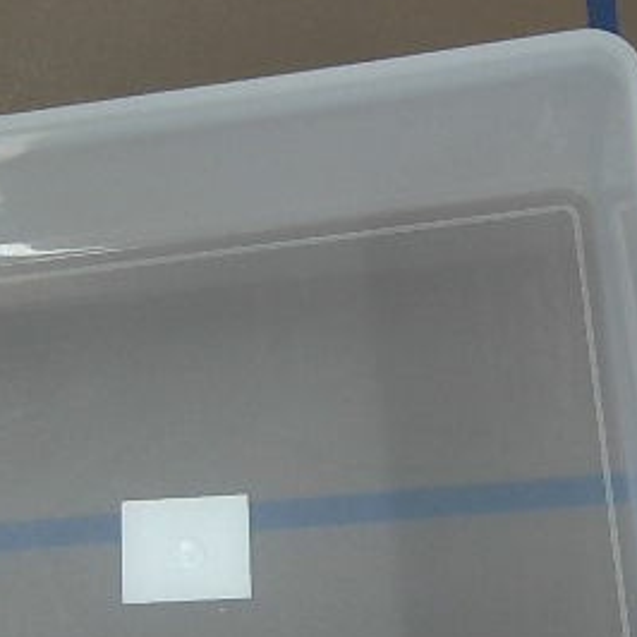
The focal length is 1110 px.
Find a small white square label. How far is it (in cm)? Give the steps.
Location: (187, 549)
Endpoints: (121, 552), (250, 547)
Apparent size = sqrt((250 - 121)**2 + (552 - 547)**2) = 129 px
Real size ~ 4.6 cm
Depth = focal length * real size / apparent size = 1110 * 4.6 / 129 = 39.6 cm
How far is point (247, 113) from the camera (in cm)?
30.1
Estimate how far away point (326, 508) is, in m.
0.38
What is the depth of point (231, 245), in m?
0.39
